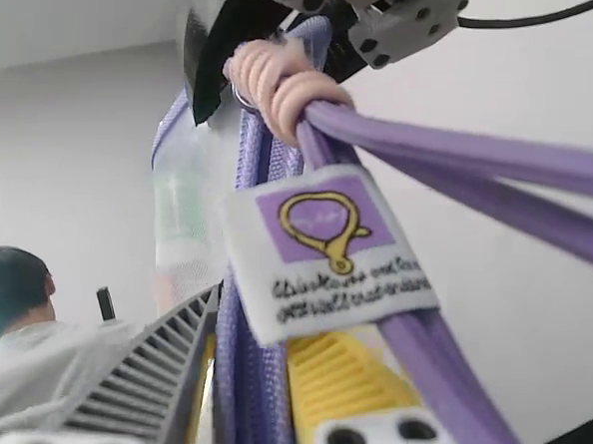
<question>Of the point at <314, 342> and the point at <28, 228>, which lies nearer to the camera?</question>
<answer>point at <314, 342></answer>
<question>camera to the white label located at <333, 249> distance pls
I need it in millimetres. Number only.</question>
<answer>98</answer>
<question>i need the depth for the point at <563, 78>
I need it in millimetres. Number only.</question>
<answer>686</answer>
